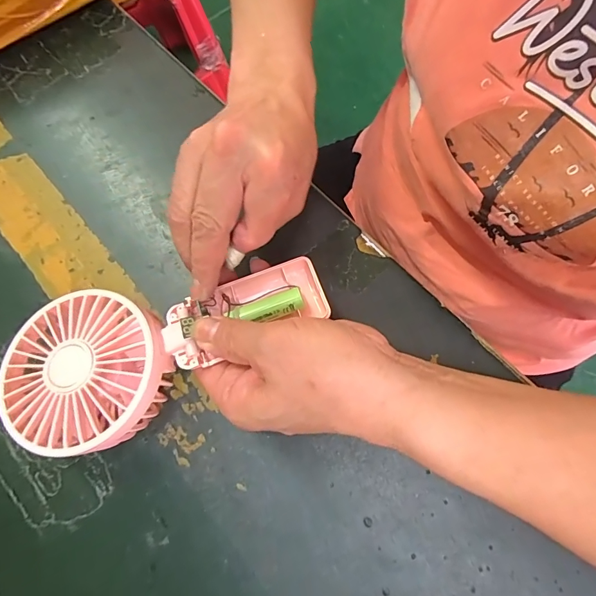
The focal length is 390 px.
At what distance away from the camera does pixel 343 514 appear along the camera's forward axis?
0.236 metres

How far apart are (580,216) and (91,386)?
268 millimetres

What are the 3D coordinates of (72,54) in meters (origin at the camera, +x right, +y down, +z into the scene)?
(-0.206, -0.225, 0.357)

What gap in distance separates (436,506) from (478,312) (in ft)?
0.561

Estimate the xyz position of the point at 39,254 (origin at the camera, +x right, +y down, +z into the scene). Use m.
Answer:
(-0.189, -0.034, 0.300)

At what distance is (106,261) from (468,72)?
26.8 cm

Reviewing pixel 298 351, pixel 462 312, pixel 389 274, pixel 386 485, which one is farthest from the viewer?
pixel 462 312

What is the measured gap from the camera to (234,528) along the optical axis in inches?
9.45

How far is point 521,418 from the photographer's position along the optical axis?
0.183m

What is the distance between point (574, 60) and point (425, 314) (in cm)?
16.1

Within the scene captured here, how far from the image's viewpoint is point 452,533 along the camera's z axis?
0.228 meters

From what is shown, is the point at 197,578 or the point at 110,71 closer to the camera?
the point at 197,578

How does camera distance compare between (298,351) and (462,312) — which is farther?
(462,312)

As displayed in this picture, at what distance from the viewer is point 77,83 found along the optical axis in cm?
34.7

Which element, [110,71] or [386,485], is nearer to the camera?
[386,485]

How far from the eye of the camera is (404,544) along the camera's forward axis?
0.229m

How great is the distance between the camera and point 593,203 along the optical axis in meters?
0.174

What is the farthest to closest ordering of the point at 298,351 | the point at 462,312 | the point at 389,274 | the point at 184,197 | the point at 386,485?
the point at 462,312 → the point at 389,274 → the point at 386,485 → the point at 184,197 → the point at 298,351

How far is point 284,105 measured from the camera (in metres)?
0.231

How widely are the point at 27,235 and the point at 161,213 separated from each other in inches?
3.91

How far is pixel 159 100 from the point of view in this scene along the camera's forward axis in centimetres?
33.4

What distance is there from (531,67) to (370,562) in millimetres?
277

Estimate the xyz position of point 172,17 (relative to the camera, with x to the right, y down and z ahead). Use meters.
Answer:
(-0.389, -0.884, 1.181)
